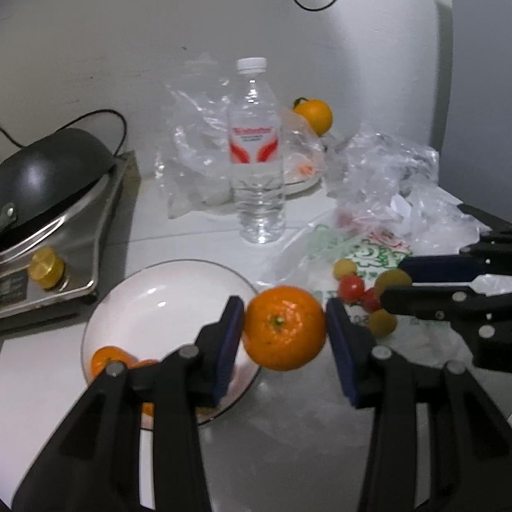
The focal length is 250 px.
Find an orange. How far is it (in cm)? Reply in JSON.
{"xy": [283, 329], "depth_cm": 10.5}
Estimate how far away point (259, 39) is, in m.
0.457
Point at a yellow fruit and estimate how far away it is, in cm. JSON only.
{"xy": [318, 114], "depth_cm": 51.0}
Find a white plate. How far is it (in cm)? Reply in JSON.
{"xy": [159, 309], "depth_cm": 23.5}
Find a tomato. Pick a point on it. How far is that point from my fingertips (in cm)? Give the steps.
Where the fingertips would meet: at (282, 307), depth ≈ 13.1 cm
Tomato: at (352, 286), depth ≈ 24.0 cm
Ahead = object depth − fingertip depth = 24.0 − 13.1 = 10.9 cm
Right of the fingertips ≈ 6.9 cm
Down from the fingertips ≈ 1.0 cm
Straight-line distance = √(ahead² + right² + down²) = √(10.9² + 6.9² + 1.0²) = 12.9 cm
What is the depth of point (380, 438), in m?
0.044
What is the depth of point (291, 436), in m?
0.144
